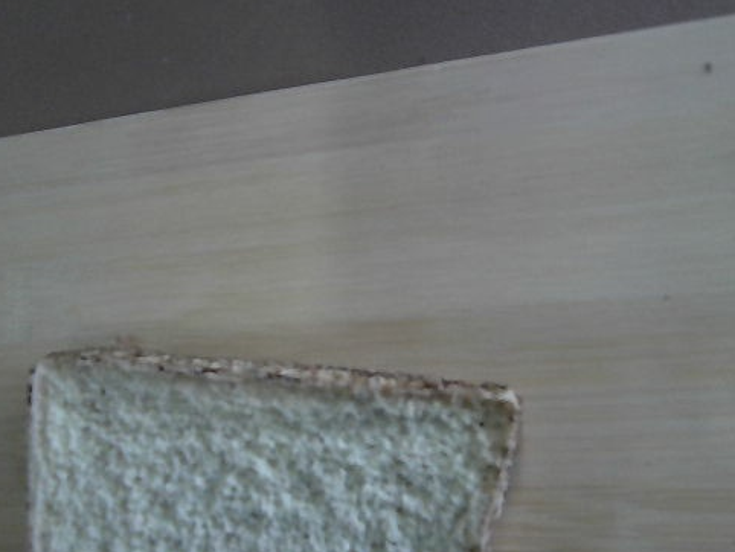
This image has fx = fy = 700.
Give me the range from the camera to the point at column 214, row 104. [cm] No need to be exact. 17 cm
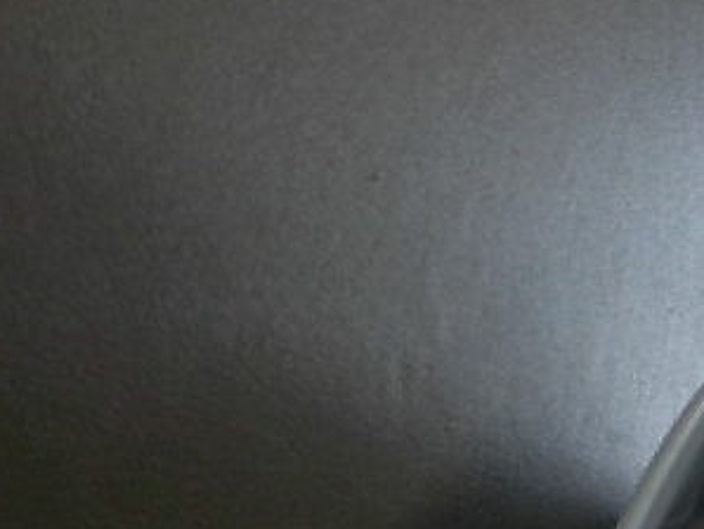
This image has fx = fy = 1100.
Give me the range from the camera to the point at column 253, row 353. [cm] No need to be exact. 15 cm
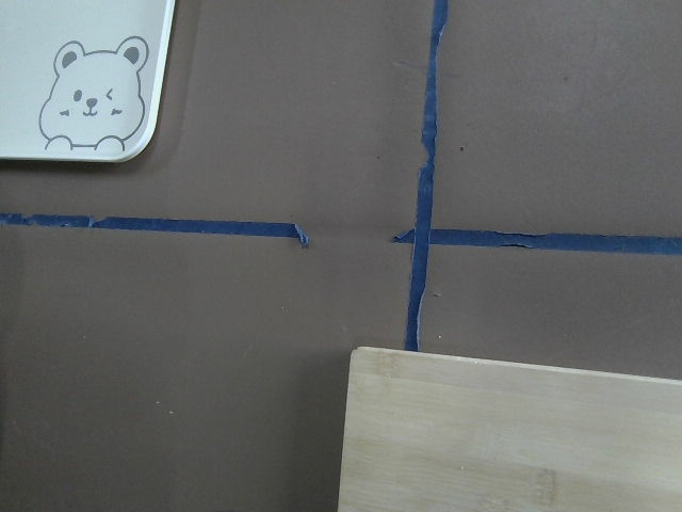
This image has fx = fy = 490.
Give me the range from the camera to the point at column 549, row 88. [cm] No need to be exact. 31 cm
